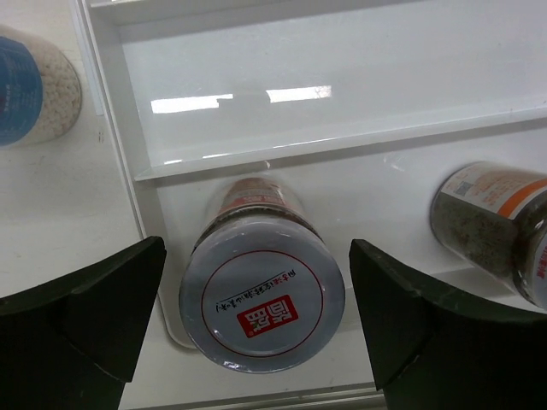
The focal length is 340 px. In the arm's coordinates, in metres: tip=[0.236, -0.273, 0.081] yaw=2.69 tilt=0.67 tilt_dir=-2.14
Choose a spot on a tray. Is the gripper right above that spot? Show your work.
Tray: pixel (342, 111)
Going straight down, the gripper lands at: (255, 245)
Error right in the image ≈ 0.055 m
Error up in the image ≈ 0.061 m
Image right, in the arm's axes = (cos(yaw), sin(yaw)) = (cos(2.69), sin(2.69)) = (-0.900, 0.436)
Image up, in the arm's axes = (-sin(yaw), cos(yaw)) = (-0.436, -0.900)
Move = error right × image right + error up × image up = 0.055 × (-0.900, 0.436) + 0.061 × (-0.436, -0.900) = (-0.076, -0.031) m
New position = tip + move = (0.236, -0.273) + (-0.076, -0.031) = (0.160, -0.304) m
Length of the move = √((-0.076)² + (-0.031)²) = 0.082 m
Lined up (within 0.02 m)? 0.082 ≥ 0.02, so no
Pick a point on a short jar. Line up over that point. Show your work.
Short jar: pixel (262, 303)
Going straight down, the gripper lands at: (255, 245)
Error right in the image ≈ 0.001 m
Error up in the image ≈ -0.012 m
Image right, in the arm's axes = (cos(yaw), sin(yaw)) = (cos(2.69), sin(2.69)) = (-0.900, 0.436)
Image up, in the arm's axes = (-sin(yaw), cos(yaw)) = (-0.436, -0.900)
Move = error right × image right + error up × image up = 0.001 × (-0.900, 0.436) + (-0.012) × (-0.436, -0.900) = (0.004, 0.011) m
New position = tip + move = (0.236, -0.273) + (0.004, 0.011) = (0.240, -0.262) m
Length of the move = √(0.004² + 0.011²) = 0.012 m
Lined up before the move (within 0.02 m)? 0.012 < 0.02, so yes
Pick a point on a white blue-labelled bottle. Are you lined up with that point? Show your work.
White blue-labelled bottle: pixel (34, 85)
Going straight down, the gripper lands at: (255, 245)
Error right in the image ≈ -0.101 m
Error up in the image ≈ 0.070 m
Image right, in the arm's axes = (cos(yaw), sin(yaw)) = (cos(2.69), sin(2.69)) = (-0.900, 0.436)
Image up, in the arm's axes = (-sin(yaw), cos(yaw)) = (-0.436, -0.900)
Move = error right × image right + error up × image up = -0.101 × (-0.900, 0.436) + 0.070 × (-0.436, -0.900) = (0.060, -0.107) m
New position = tip + move = (0.236, -0.273) + (0.060, -0.107) = (0.296, -0.380) m
Length of the move = √(0.060² + (-0.107)²) = 0.123 m
Lined up (within 0.02 m)? 0.123 ≥ 0.02, so no
